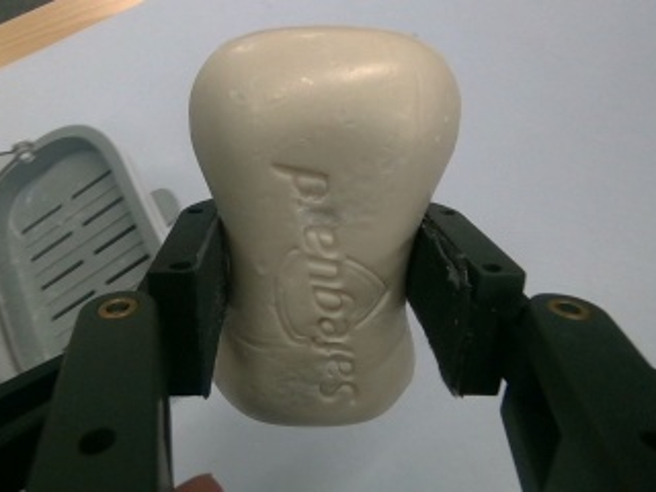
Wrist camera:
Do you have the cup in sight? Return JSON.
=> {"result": false}
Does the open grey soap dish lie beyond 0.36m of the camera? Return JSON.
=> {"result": false}
